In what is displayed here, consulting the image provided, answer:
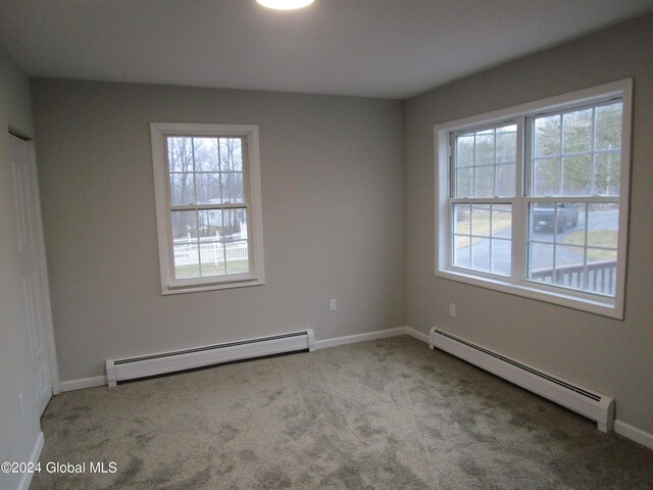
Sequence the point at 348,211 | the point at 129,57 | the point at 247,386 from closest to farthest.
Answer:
1. the point at 129,57
2. the point at 247,386
3. the point at 348,211

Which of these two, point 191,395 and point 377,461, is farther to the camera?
point 191,395

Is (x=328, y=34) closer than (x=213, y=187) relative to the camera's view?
Yes

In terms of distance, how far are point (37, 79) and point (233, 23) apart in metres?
1.90

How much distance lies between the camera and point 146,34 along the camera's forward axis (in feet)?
8.23

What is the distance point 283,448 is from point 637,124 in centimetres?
280

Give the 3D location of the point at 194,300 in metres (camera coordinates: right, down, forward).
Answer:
(-1.18, 0.50, 3.88)

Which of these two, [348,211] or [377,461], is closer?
[377,461]

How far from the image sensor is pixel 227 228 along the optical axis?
401 cm

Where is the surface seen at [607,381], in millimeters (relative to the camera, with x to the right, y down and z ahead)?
(1771, 858, 2730)

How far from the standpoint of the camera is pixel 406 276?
4695 millimetres

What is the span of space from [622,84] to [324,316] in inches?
119

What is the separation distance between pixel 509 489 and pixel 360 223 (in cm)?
274

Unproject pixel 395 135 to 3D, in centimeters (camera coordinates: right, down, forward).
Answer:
(72, -114, 451)

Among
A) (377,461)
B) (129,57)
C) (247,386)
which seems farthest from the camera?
(247,386)

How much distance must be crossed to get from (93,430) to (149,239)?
1512 millimetres

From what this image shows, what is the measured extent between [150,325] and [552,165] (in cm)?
346

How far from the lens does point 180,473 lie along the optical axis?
2.40 meters

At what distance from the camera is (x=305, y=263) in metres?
4.25

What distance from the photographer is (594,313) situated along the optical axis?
2.79 meters

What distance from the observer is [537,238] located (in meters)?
3.29

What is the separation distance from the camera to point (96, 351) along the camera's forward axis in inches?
142

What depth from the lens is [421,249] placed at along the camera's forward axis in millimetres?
4434
